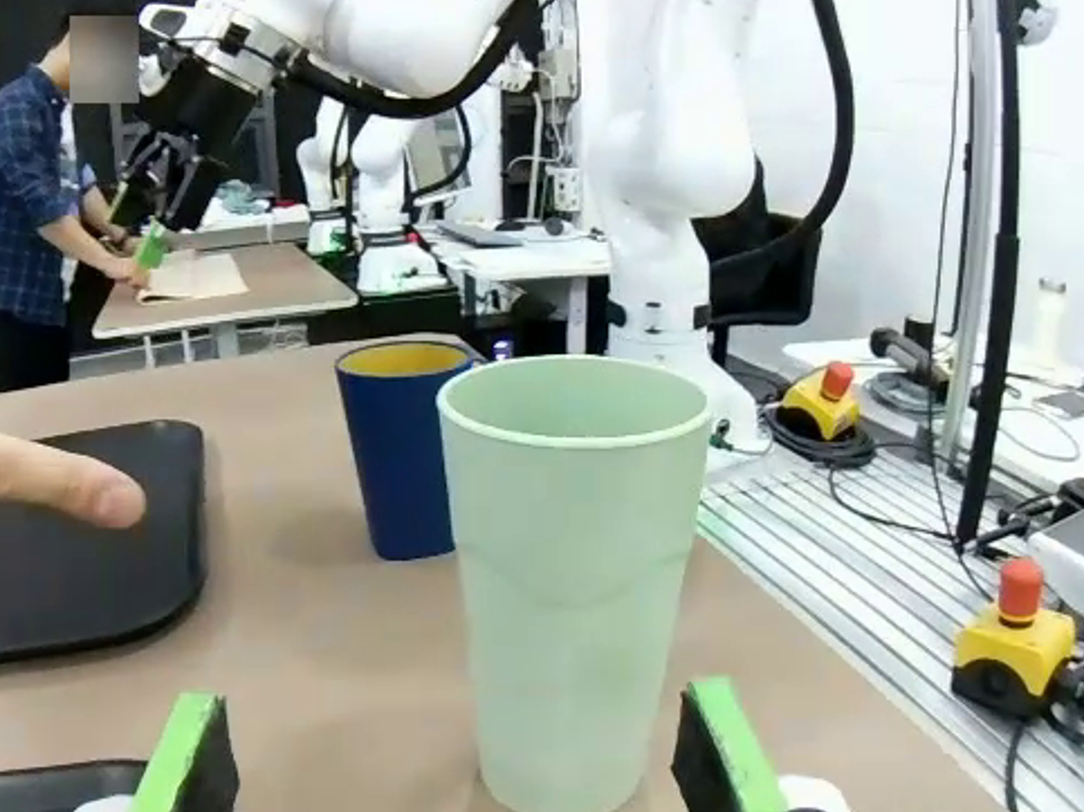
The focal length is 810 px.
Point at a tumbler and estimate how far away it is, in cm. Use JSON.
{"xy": [580, 579], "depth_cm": 23.7}
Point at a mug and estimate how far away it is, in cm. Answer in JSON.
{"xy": [400, 445], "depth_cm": 44.8}
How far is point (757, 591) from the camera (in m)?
0.441
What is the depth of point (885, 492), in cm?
86.6
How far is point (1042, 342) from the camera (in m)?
1.148
